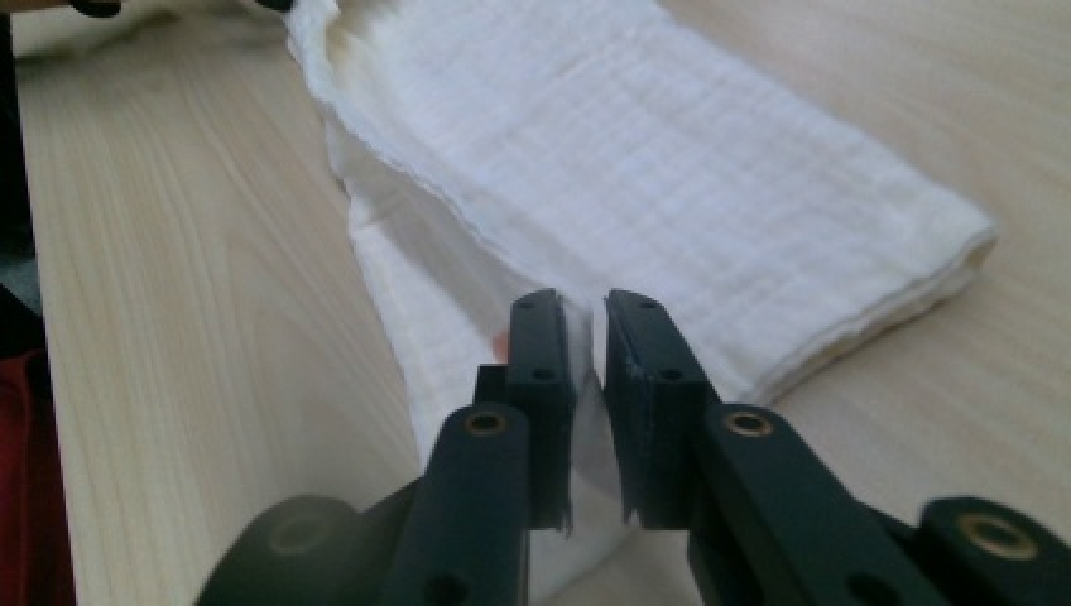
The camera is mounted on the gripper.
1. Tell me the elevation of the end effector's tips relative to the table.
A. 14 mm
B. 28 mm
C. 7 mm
B. 28 mm
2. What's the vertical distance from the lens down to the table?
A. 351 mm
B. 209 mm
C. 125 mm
C. 125 mm
